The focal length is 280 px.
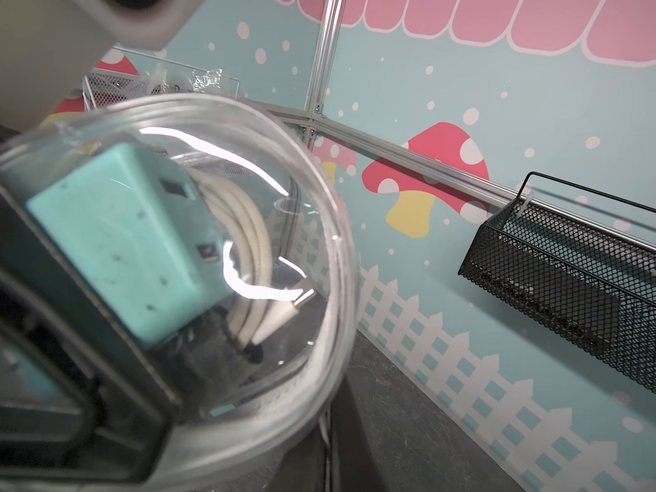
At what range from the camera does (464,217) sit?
551 mm

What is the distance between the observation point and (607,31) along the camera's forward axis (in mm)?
383

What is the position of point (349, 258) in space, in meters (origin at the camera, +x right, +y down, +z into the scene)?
(0.005, 0.003, 0.068)

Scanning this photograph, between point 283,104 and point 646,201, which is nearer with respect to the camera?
point 646,201

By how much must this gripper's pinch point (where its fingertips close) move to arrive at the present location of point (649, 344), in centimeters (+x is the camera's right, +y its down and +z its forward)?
(33.4, 4.7, 19.7)

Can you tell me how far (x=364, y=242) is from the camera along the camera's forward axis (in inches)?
28.79

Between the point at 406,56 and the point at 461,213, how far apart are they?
0.33 metres

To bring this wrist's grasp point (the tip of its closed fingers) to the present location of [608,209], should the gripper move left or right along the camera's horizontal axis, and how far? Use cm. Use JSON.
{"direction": "right", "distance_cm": 41.3}

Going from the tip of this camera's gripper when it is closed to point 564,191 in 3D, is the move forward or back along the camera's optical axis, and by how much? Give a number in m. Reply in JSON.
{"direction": "forward", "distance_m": 0.341}

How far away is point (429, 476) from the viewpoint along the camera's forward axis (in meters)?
0.48

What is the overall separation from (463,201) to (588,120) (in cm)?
20.4

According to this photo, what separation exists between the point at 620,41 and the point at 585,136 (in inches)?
4.57

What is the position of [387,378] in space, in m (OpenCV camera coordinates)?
(0.132, 0.277, 0.628)

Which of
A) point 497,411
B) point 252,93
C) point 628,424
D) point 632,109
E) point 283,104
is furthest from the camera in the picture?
point 283,104

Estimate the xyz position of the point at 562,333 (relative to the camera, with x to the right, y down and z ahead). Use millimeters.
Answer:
(276, 96, 331)

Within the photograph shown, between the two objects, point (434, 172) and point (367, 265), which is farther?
point (367, 265)

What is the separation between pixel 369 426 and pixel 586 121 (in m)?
0.59

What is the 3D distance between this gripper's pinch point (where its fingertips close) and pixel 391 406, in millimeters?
559

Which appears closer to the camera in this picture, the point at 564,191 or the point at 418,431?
the point at 564,191

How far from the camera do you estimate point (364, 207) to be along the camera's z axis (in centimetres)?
71.6

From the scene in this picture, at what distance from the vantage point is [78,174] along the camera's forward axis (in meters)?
0.06

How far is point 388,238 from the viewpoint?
0.68 m

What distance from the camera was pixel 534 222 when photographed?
1.462 ft

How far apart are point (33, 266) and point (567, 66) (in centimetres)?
61.3

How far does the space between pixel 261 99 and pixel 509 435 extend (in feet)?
2.82

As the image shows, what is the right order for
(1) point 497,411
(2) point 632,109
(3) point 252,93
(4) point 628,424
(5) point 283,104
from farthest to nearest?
(5) point 283,104
(3) point 252,93
(1) point 497,411
(4) point 628,424
(2) point 632,109

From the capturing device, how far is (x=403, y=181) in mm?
628
